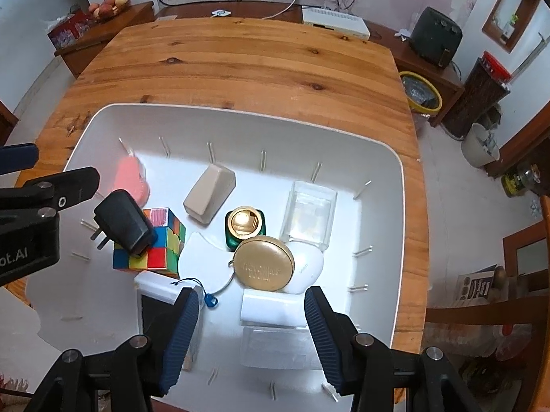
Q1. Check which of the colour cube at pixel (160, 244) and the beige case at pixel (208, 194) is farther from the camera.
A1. The beige case

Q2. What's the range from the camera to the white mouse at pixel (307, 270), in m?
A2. Roughly 0.225 m

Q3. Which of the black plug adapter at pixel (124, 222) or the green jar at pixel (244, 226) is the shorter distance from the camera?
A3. The black plug adapter

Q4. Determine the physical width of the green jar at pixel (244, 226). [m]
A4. Roughly 0.038 m

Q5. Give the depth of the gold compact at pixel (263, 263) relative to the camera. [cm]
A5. Roughly 20.0 cm

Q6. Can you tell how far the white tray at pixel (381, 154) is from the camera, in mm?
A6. Roughly 194 mm

